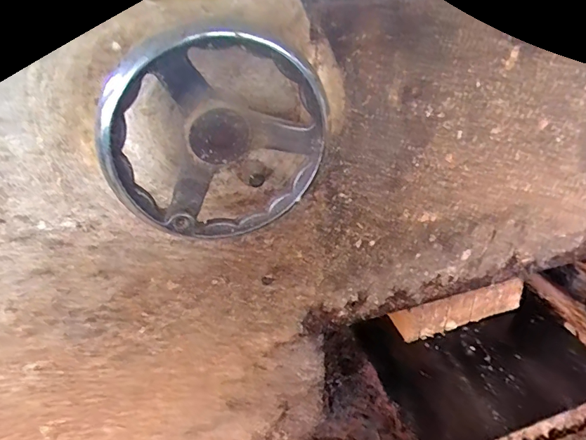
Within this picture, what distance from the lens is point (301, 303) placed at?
0.50 meters

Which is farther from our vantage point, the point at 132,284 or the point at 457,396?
the point at 457,396

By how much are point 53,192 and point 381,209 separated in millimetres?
311

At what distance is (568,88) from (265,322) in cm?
41.2

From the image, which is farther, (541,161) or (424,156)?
(541,161)

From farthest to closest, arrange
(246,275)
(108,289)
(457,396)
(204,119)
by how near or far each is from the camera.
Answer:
1. (457,396)
2. (246,275)
3. (108,289)
4. (204,119)

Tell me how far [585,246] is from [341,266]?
376 mm

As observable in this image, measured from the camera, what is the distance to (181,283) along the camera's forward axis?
0.44 metres

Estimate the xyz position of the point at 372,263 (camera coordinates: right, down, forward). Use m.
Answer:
(0.092, 0.050, 0.493)

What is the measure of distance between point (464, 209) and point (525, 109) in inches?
4.81

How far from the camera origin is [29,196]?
343mm

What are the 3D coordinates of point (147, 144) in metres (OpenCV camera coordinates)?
(-0.119, -0.062, 0.348)

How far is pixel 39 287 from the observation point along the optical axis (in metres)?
0.39

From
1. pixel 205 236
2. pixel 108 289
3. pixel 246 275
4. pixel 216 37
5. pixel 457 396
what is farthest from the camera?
pixel 457 396

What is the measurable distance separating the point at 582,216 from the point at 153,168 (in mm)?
541

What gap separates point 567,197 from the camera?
1.739 feet

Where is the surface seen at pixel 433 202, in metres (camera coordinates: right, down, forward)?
(0.157, -0.020, 0.472)

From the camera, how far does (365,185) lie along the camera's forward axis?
43.1 centimetres

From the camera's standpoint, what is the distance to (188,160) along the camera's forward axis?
0.33m

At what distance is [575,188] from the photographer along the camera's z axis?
528 millimetres

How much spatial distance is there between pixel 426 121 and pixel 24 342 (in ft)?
1.46

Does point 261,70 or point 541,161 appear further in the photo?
point 541,161

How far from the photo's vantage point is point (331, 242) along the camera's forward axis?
1.506 ft
